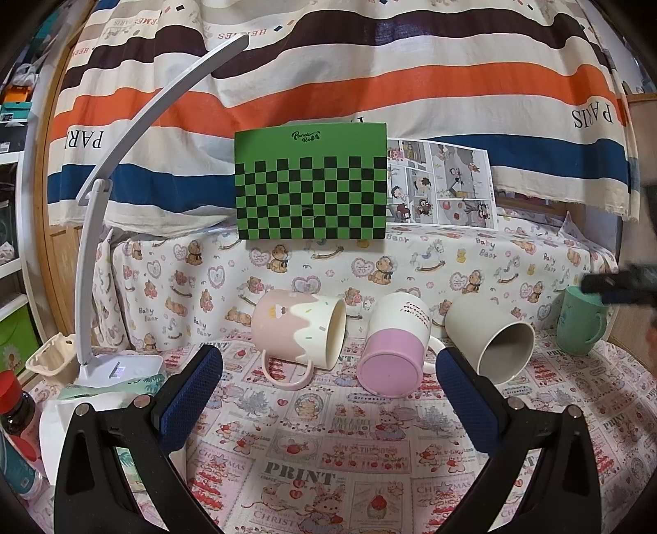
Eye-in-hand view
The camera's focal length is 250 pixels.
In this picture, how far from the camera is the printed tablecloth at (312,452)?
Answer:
16.9 cm
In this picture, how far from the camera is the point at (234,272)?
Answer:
32.4 cm
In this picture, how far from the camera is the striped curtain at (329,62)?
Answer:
27.0 cm
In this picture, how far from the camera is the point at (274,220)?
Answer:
28.1 cm
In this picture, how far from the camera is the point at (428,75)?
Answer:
31.1 cm
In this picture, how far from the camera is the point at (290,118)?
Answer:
32.3 cm
